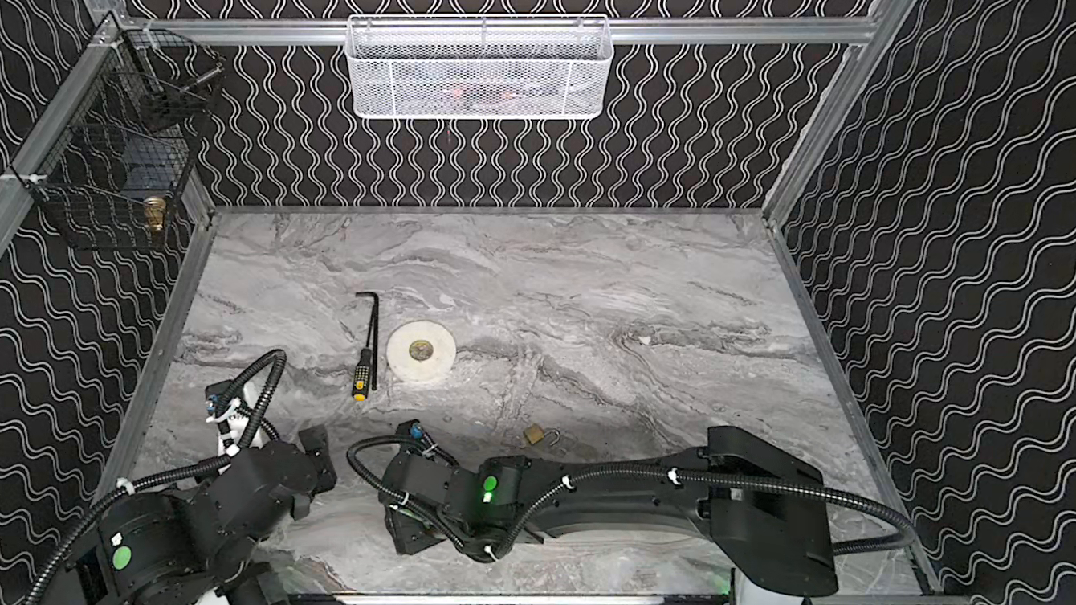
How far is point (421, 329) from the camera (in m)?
1.055
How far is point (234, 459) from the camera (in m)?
0.494
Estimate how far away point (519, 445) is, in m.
0.911
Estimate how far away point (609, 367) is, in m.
1.001
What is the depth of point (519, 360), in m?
1.010
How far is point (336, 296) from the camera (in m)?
1.093
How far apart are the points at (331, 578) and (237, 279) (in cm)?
57.0
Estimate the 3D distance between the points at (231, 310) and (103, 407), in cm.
24.7
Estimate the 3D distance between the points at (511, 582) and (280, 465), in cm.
44.2
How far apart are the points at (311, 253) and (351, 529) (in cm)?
52.6
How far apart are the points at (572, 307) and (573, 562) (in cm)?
42.7
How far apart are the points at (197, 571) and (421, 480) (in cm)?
21.8
